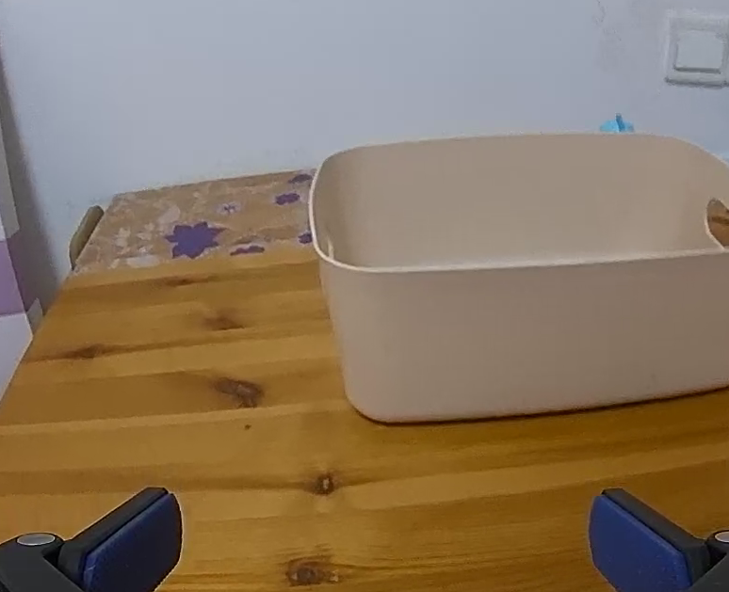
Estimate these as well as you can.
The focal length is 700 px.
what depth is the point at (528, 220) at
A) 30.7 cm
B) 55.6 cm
B
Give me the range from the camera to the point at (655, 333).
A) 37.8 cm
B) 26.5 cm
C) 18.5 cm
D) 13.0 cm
A
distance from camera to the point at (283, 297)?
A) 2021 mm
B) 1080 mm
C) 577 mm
C
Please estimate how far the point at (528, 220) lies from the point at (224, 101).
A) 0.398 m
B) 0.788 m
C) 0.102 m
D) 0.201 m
A
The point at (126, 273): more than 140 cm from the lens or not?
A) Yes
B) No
B
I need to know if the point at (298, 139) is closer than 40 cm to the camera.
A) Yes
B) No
B
